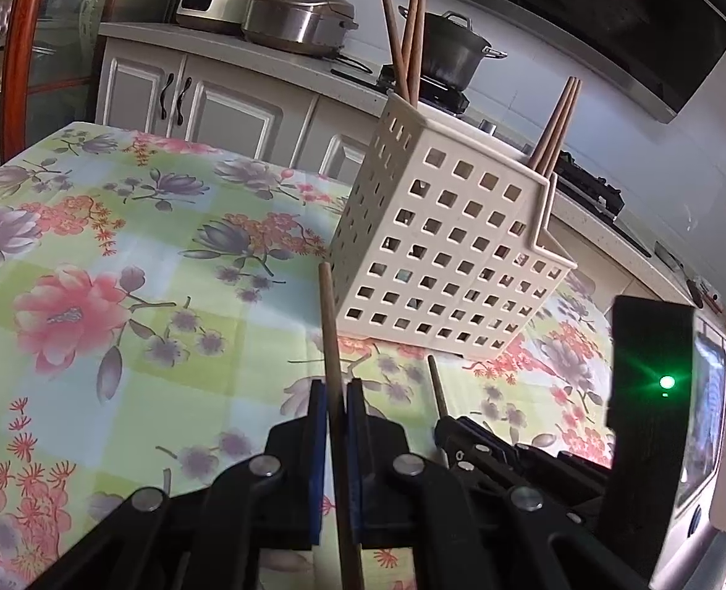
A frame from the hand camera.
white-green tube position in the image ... White-green tube not found
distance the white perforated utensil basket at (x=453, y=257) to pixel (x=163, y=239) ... 204 mm
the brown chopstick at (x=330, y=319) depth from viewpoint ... 151 mm
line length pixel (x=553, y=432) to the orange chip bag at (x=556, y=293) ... No orange chip bag in this image
